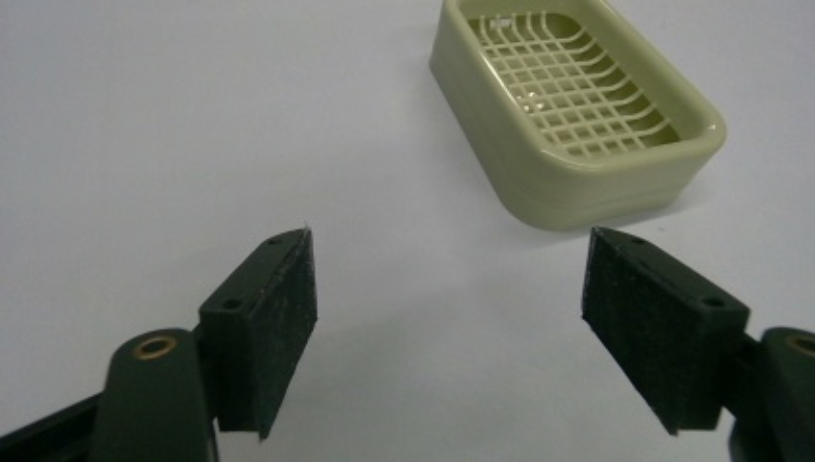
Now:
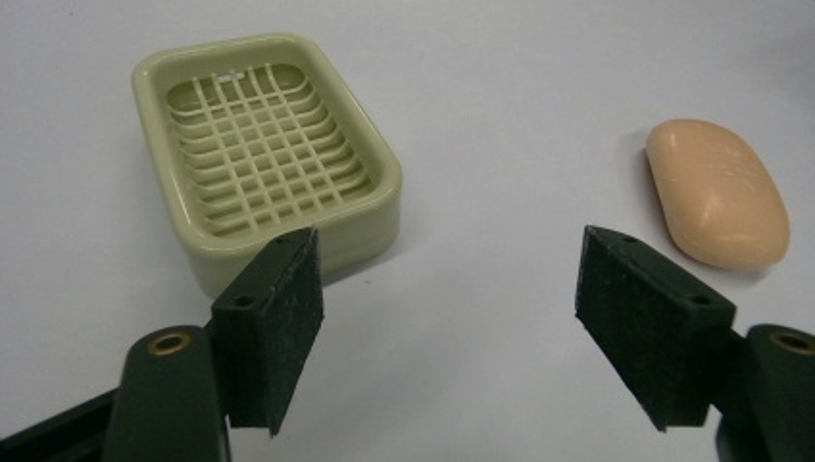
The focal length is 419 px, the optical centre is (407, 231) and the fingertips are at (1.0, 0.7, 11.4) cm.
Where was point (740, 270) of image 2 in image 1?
out of view
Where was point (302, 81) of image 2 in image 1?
[577, 32]
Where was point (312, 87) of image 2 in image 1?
[591, 37]
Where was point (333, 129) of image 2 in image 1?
[621, 79]
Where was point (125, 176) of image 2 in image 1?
[416, 99]
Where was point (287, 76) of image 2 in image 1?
[558, 26]
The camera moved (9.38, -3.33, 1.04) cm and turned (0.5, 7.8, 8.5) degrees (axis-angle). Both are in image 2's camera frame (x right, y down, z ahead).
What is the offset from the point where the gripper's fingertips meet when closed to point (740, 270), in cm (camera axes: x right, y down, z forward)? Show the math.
In image 1: out of view, so can't triangulate
Depth by eye ≈ 18.5 cm
Right of the camera ≈ 14.9 cm
Down from the camera ≈ 1.7 cm
Offset = (right, down, depth) - fingertips = (14.9, 1.7, 18.5) - (1.0, 0.7, 11.4) = (13.9, 1.0, 7.1) cm
If I closed now, would that point be between the fingertips? no
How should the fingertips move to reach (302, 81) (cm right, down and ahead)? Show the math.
In image 1: (577, 32)
Lens distortion: small
Without the rotation = (577, 32) rotated by (-0.5, -7.8, -8.5) degrees = (484, 26)
Parallax in x = 484 - 302 = 182 px
Pixels from centre = 484 - 407 = 77 px
Depth = (focal length × move right - pixels from centre × move ahead) / parallax = (419 × 9.38 - 77 × 1.04) / 182 = (3930.22 - 80.08) / 182 = 3850.14 / 182 = 21.2 cm
Right of the camera = (x - centre x) × depth / focal length = (302 - 407) × 21.2 / 419 = -5.3 cm
Down from the camera = (y - centre y) × depth / focal length = (81 - 231) × 21.2 / 419 = -7.6 cm
Offset = (right, down, depth) - fingertips = (-5.3, -7.6, 21.2) - (1.0, 0.7, 11.4) = (-6.3, -8.3, 9.8) cm
If I closed now, would that point be between the fingertips? no
